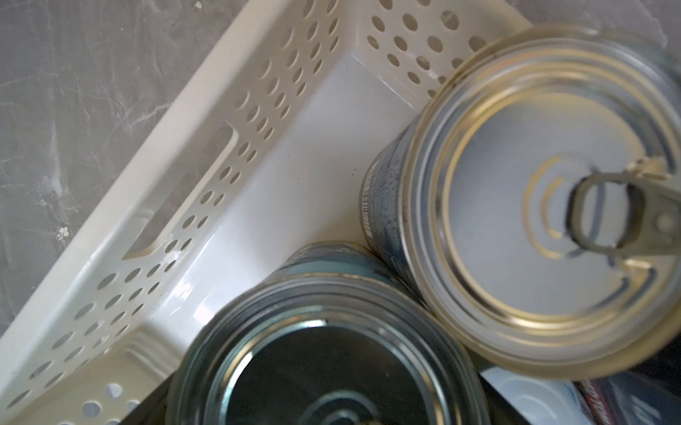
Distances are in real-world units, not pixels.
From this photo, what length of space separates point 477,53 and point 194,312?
188 millimetres

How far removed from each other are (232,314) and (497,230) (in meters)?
0.067

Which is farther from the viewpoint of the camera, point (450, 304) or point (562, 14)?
point (562, 14)

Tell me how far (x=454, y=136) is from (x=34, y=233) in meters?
0.244

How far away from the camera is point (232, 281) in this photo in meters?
0.179

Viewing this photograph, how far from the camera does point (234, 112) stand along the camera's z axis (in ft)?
0.391

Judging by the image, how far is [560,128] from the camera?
0.244 ft

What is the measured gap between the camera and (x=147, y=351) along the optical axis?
0.176 metres

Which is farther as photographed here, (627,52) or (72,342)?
(72,342)

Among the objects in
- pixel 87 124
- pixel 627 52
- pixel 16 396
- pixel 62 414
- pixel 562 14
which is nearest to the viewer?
pixel 627 52

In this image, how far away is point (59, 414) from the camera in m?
0.130

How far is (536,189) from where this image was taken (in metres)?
0.076

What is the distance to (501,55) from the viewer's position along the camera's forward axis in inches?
2.83

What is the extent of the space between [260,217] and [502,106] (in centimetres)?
14.1

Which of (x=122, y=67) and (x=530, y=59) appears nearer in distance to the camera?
(x=530, y=59)

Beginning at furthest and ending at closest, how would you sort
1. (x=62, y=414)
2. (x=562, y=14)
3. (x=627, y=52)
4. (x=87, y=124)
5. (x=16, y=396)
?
(x=562, y=14), (x=87, y=124), (x=62, y=414), (x=16, y=396), (x=627, y=52)

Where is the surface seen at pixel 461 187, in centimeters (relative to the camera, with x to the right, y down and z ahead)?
(3.0, -0.6, 7.5)

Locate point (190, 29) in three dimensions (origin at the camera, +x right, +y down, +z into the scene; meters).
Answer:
(-0.094, -0.106, 0.178)

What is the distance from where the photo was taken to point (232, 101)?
11.4 cm

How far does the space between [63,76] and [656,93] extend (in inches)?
10.64

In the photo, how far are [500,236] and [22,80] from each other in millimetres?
270

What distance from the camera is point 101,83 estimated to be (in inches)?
6.87

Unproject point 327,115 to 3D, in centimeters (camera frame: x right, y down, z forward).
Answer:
(-0.8, -5.6, 18.2)
